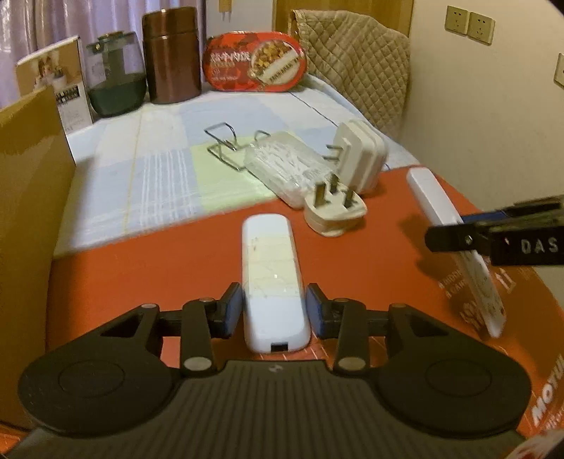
The point at (314, 121) — depth (millimeters)? Format: JSON
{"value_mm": 393}
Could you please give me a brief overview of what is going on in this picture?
A black gripper is reaching toward a white rectangular object lying on a table, while another black gripper at the right holds a long white piece. Other pale objects lie further back, and a cardboard box stands at the left. Several containers are lined up near the far edge, with chairs behind them.
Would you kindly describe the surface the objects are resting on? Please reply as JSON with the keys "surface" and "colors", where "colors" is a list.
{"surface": "table with a multicolored covering", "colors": ["orange-red", "pale green", "light blue"]}
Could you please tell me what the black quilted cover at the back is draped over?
The quilted cover is beige rather than black, and it appears to be draped over a chair.
